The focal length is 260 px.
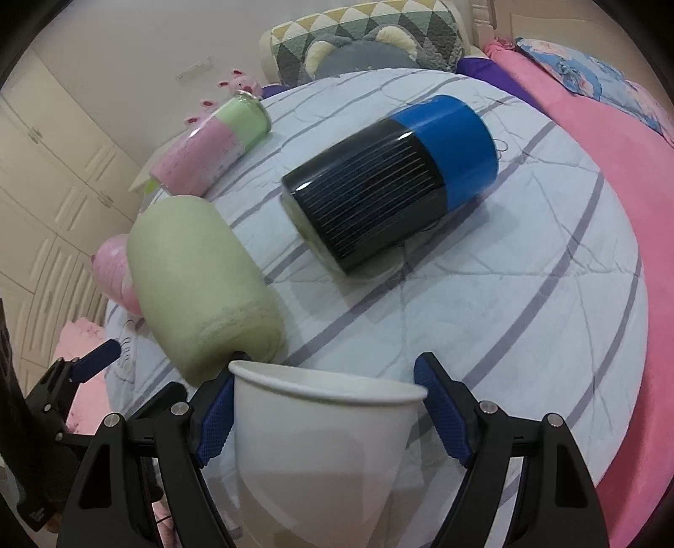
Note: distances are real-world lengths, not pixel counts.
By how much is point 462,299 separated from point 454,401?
0.06 m

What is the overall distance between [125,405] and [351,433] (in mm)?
227

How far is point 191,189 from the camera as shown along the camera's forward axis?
0.22m

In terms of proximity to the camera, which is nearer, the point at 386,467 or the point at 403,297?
the point at 386,467

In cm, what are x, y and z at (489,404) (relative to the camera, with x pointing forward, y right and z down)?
(7.0, 5.4, 3.9)

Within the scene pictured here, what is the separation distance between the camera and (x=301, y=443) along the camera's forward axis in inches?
2.66

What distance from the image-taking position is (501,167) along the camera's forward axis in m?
0.14

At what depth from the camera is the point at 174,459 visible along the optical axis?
49 millimetres

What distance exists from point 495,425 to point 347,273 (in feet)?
0.31

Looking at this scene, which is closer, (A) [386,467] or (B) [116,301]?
(A) [386,467]

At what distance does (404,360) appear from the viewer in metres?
0.12

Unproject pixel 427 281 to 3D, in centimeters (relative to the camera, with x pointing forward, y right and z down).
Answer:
(13.3, 5.1, -0.4)

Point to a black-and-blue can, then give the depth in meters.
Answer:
[392, 181], 0.105 meters

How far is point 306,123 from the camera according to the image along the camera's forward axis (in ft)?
0.79

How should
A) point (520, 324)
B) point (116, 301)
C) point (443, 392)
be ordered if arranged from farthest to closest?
point (116, 301), point (520, 324), point (443, 392)

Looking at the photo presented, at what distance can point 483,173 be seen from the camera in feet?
0.36

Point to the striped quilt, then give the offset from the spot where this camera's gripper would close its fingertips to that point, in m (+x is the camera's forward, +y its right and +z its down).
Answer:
(527,295), offset (-0.020, 0.101, -0.033)

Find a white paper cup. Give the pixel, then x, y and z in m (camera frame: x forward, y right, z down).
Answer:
(320,447), at (0.067, -0.003, 0.047)

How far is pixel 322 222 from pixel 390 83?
0.26 m

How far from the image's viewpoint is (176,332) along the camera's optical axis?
0.10 m
